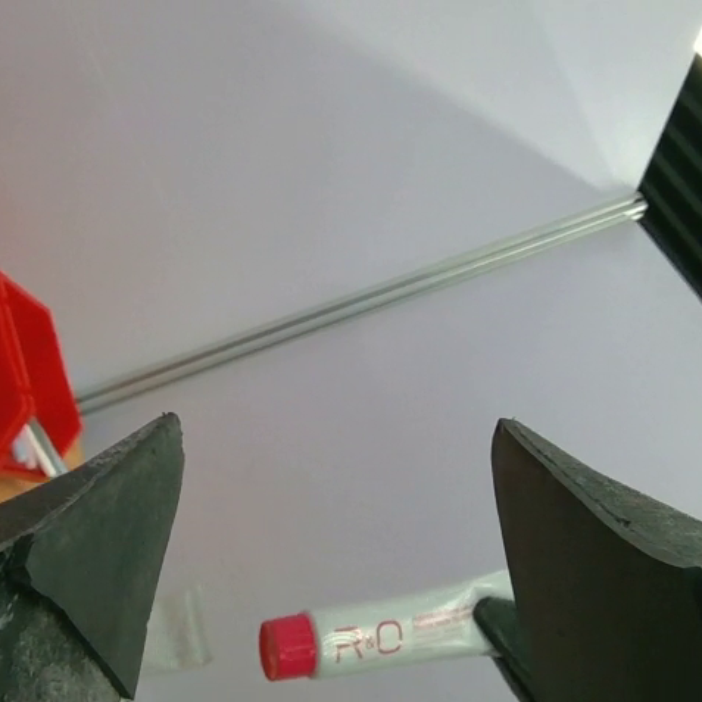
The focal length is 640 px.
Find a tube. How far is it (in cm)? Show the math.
Position in the image: (412, 629)
Edges: (381, 600), (394, 665)
Size in the image = sqrt((394 - 381)^2 + (665 - 600)^2) = 66 px
Actual size ≈ 3.0 cm
Distance = focal length * actual size / size in the image = 640 * 3.0 / 66 = 29.1 cm
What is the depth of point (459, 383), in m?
0.939
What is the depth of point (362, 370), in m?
0.961
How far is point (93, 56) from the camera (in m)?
0.537
